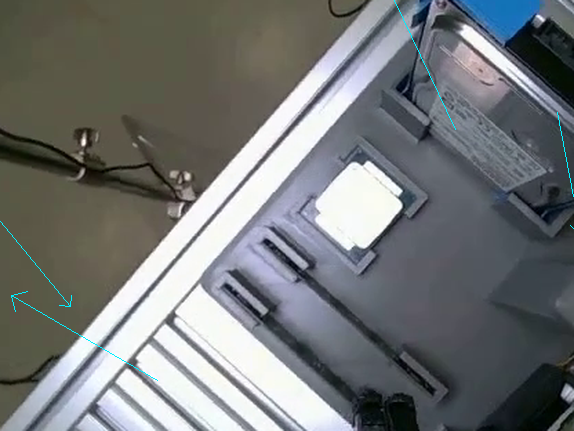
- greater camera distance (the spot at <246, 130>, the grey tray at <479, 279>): the spot at <246, 130>
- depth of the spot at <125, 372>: 0.358 m
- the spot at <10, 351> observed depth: 1.242 m
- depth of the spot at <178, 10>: 1.268 m
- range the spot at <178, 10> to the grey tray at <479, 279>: 1.122 m
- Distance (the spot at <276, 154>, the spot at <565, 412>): 0.226 m
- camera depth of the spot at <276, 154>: 0.360 m
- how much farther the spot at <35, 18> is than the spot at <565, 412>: 1.078 m
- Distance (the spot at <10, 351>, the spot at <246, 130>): 0.719 m
